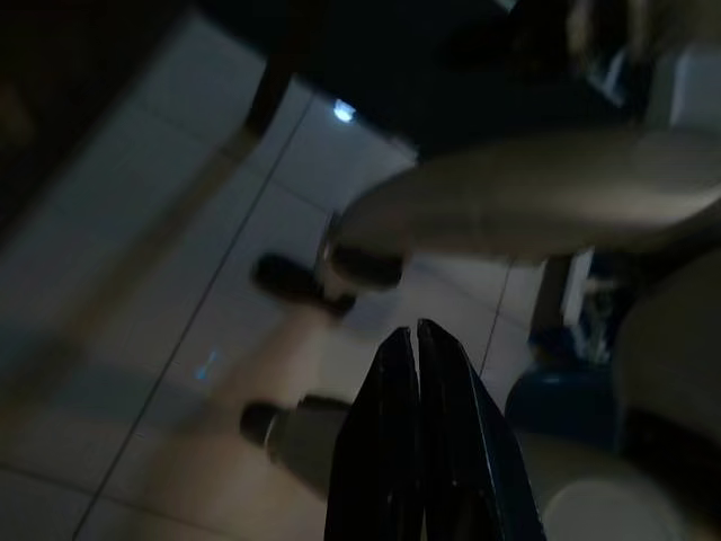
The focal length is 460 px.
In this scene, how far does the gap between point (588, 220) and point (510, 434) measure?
272mm

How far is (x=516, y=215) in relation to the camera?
34.4cm

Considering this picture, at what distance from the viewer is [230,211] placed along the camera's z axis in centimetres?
82.2

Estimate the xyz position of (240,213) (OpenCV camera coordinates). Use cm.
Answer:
(-23.3, -10.0, 83.0)

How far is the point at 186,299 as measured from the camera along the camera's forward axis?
749 millimetres

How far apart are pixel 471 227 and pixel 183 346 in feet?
1.801

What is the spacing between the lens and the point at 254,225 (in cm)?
83.4

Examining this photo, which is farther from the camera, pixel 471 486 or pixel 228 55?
pixel 228 55

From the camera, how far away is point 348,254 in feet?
1.735

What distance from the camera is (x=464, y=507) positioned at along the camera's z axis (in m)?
0.066

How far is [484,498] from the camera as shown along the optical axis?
67 mm

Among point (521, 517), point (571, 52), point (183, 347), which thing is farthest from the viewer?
point (183, 347)

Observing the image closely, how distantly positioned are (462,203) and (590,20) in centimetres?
15.2

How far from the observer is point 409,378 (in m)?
0.090

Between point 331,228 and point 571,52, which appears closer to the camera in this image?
point 571,52

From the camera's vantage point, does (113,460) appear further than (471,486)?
Yes

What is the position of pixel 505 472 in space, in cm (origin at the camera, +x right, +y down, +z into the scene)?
(2.2, 3.3, 7.2)

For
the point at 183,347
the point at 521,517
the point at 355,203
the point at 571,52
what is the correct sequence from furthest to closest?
1. the point at 183,347
2. the point at 355,203
3. the point at 571,52
4. the point at 521,517

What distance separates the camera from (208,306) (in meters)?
0.766

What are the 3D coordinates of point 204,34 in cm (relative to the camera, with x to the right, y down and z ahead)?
(-31.7, -45.4, 87.2)

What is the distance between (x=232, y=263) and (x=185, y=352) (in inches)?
6.56

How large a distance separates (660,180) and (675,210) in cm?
2.0

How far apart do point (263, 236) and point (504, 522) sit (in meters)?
0.803
